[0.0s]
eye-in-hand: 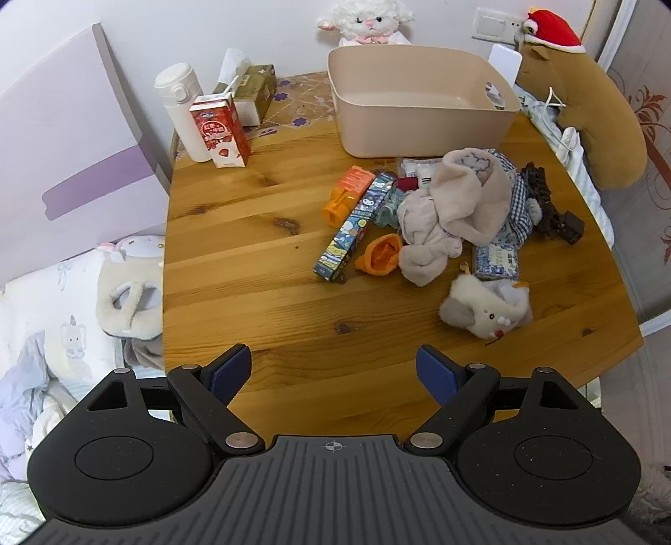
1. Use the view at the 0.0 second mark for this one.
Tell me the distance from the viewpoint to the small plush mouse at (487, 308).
33.4 cm
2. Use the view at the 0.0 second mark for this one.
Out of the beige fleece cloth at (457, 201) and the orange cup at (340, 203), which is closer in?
the beige fleece cloth
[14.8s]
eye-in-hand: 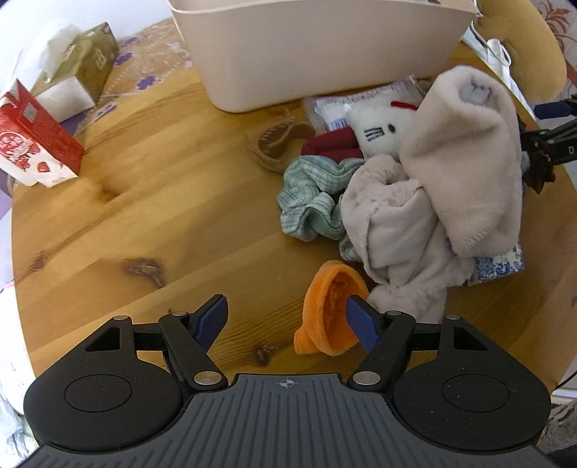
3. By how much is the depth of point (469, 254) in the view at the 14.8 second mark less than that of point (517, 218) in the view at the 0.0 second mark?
25.6 cm
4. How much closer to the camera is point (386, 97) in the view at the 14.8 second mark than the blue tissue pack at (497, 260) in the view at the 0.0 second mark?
16.9 cm
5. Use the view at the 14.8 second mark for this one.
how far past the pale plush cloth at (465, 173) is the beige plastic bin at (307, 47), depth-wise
5.4 cm
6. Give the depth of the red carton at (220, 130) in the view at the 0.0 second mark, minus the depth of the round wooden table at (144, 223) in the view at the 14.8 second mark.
20.5 cm
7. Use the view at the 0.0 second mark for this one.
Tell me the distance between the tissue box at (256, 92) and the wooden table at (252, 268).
32.2 cm
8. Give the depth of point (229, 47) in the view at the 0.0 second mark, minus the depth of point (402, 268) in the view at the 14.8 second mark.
35.0 cm
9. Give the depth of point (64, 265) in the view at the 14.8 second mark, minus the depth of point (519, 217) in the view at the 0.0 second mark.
-18.3 cm
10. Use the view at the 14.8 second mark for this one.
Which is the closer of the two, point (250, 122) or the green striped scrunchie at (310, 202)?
the green striped scrunchie at (310, 202)
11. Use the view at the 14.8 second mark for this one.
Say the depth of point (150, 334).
8.5 cm
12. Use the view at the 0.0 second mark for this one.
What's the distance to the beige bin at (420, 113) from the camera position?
37.2 cm
